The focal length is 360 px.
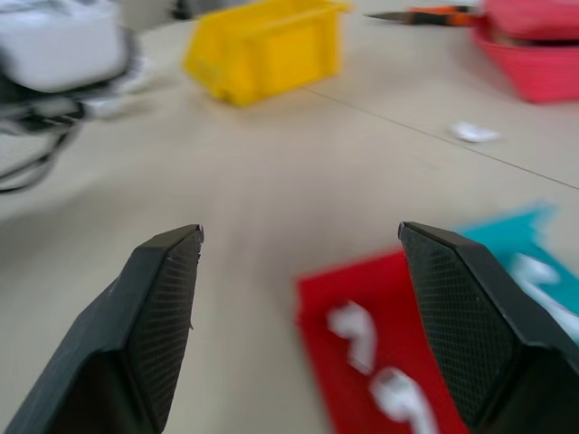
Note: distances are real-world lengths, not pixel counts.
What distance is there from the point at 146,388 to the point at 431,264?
0.065 m

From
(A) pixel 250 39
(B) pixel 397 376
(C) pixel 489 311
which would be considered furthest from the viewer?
(A) pixel 250 39

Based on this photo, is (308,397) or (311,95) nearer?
(308,397)

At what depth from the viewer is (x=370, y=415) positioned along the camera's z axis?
0.509 ft

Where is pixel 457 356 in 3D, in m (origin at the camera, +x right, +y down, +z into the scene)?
(0.034, 0.028, 0.069)

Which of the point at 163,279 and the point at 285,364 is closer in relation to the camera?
the point at 163,279

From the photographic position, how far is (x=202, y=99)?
48.1cm

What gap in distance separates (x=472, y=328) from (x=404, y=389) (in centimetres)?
11.1

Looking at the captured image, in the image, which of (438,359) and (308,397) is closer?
(438,359)

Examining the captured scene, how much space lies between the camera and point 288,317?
0.204 metres

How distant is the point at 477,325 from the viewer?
63mm

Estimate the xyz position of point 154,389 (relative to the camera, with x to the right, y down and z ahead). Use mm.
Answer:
(-23, 31, 63)

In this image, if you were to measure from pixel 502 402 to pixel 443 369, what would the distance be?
0.016 meters

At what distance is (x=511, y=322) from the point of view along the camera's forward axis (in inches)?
2.22

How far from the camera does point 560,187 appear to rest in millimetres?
249

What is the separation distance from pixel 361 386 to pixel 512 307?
0.124 meters

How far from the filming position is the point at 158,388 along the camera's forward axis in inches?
2.56

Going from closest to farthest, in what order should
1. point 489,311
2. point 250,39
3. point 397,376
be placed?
point 489,311 → point 397,376 → point 250,39

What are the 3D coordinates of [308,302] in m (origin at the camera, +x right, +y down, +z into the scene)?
(0.012, 0.045, 0.186)

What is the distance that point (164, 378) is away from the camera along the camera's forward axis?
6.8 cm

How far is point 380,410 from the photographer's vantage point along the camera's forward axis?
6.14 inches

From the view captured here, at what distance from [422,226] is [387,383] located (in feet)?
0.333

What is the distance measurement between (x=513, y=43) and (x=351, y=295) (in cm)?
37.5
